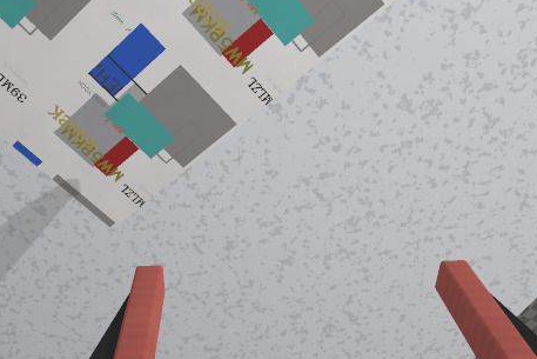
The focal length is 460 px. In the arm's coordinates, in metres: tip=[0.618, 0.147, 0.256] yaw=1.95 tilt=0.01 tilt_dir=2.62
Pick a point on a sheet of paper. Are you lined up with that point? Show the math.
Sheet of paper: at (149, 6)
Going straight down, the gripper lands at: (244, 40)
Offset right in the image ≈ -0.063 m
Offset up in the image ≈ 0.023 m
Image right, in the arm's axes = (cos(yaw), sin(yaw)) = (cos(1.95), sin(1.95)) = (-0.370, 0.929)
Image up, in the arm's axes = (-sin(yaw), cos(yaw)) = (-0.929, -0.370)
Move = offset right * image right + offset up * image up = -0.063 * (-0.370, 0.929) + 0.023 * (-0.929, -0.370) = (0.002, -0.067) m
Target = tip + move = (0.618, 0.147) + (0.002, -0.067) = (0.620, 0.080) m
Distance to move = sqrt(0.002^2 + (-0.067)^2) = 0.067 m
Lined up (within 0.02 m)? 0.067 >= 0.02, so no
